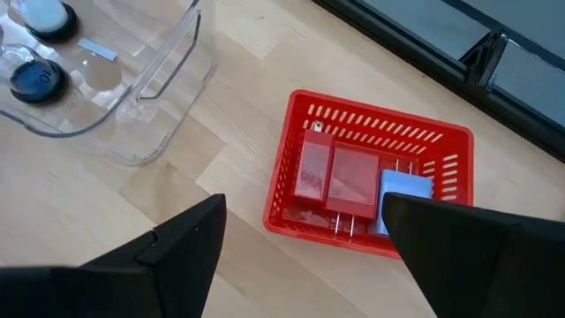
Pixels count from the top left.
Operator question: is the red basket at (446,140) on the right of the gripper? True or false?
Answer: true
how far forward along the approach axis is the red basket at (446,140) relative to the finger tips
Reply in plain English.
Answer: The forward offset of the red basket at (446,140) from the gripper's fingertips along the gripper's pointing direction is 136 mm.
